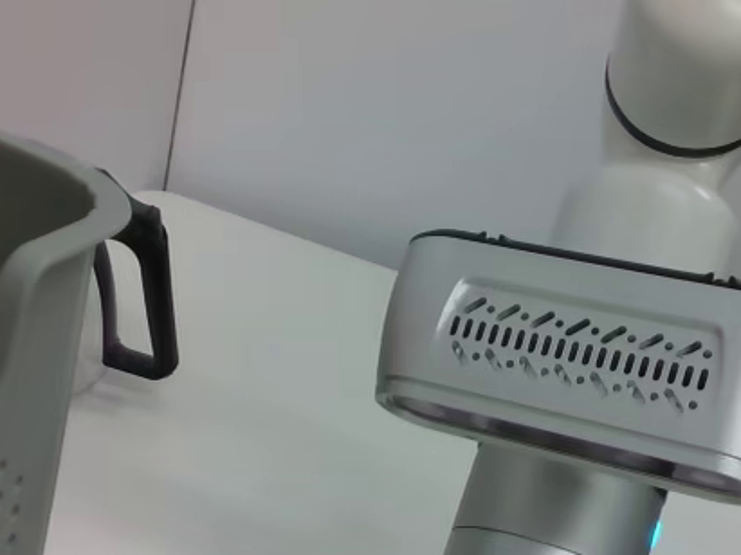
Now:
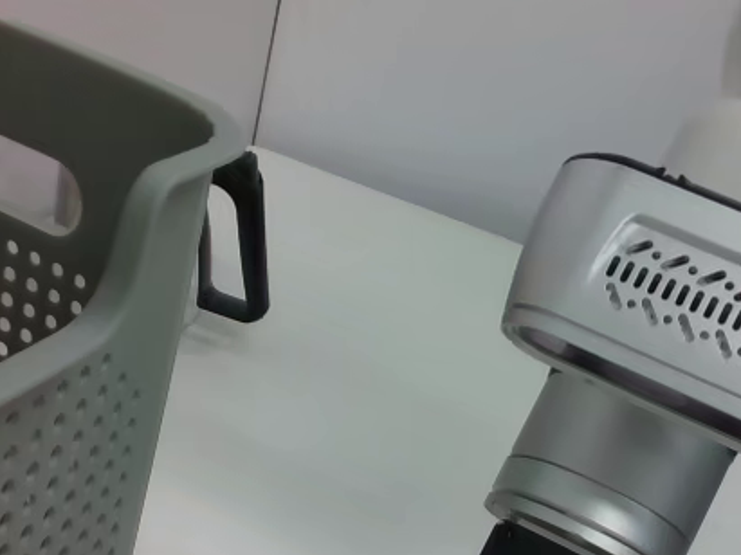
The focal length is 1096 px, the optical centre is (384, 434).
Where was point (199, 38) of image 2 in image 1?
[102, 85]
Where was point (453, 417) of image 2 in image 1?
[371, 468]
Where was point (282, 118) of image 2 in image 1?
[192, 162]
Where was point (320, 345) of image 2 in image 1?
[233, 397]
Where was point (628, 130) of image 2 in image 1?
[539, 170]
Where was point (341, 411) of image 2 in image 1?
[255, 468]
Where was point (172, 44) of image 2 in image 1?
[73, 92]
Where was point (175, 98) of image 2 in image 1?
[55, 168]
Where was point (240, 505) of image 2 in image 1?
out of view
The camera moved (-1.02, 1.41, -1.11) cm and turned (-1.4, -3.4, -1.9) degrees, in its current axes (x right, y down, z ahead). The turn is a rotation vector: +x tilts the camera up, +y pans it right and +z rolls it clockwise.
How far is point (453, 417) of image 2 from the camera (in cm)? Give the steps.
Same point in image 1: (371, 468)
Lens distortion: small
Without the rotation = (371, 468) rotated by (1.4, 3.4, 1.9) degrees = (435, 442)
Parallax in y = 442 - 417 = 25 px
Pixels from centre = 442 - 434 = 8 px
Depth = (focal length · move down - pixels from centre · move ahead) / parallax = (1096 · 1.41 - 8 · (-1.11)) / 25 = (1545.36 - (-8.88)) / 25 = 1554.24 / 25 = 62.2 cm
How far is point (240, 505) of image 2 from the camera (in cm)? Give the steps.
Same point in image 1: out of view, so can't triangulate
Estimated depth ≈ 49.6 cm
